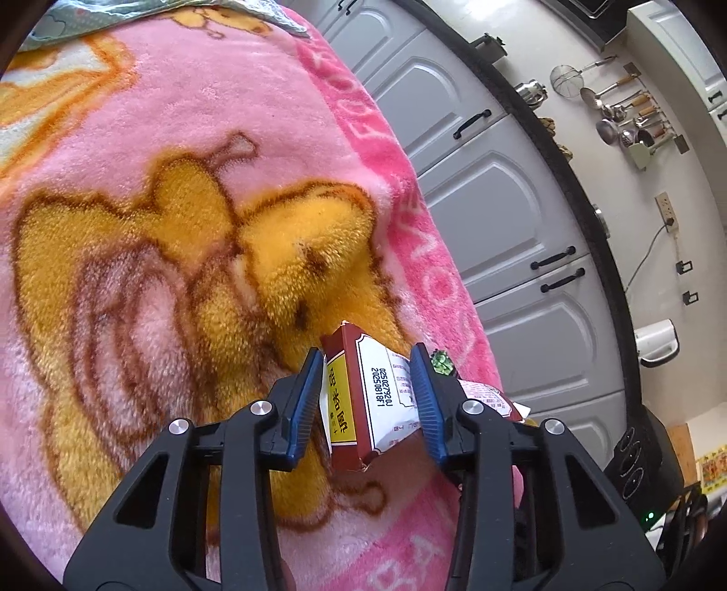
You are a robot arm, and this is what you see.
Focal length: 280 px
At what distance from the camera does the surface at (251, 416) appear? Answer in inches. 2.9 inches.
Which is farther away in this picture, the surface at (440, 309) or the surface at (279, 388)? The surface at (440, 309).
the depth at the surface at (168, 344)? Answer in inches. 3.2 inches.
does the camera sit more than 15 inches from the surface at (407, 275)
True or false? False.
